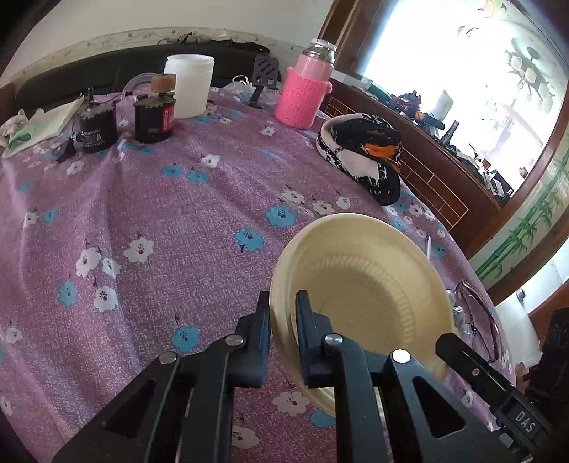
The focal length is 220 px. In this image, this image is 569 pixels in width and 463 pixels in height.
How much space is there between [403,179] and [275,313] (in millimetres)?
965

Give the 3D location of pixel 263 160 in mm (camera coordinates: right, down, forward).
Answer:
(-25, -100, 264)

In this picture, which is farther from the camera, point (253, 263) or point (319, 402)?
point (253, 263)

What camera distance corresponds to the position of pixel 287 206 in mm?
216

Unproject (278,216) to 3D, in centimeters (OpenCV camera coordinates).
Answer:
(-0.5, -2.2, 20.6)

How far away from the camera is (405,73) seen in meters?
0.853

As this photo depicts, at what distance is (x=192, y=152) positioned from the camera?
235mm

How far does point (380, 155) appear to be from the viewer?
30.9 cm

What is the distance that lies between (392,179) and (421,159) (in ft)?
2.251

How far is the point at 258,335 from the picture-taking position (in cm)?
7.7

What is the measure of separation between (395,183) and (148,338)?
328 millimetres

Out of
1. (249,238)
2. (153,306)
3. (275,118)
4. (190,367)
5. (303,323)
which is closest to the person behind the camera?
(190,367)

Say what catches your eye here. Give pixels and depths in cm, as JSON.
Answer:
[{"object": "cream foam bowl", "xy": [363, 285], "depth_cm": 16.7}, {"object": "purple floral worktop", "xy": [160, 221], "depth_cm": 16.4}]

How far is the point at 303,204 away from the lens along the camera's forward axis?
0.235m

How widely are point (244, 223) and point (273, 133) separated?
0.703 ft

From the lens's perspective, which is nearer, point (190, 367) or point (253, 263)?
point (190, 367)

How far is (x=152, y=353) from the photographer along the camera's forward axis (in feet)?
0.338

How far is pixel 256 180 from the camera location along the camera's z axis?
233mm
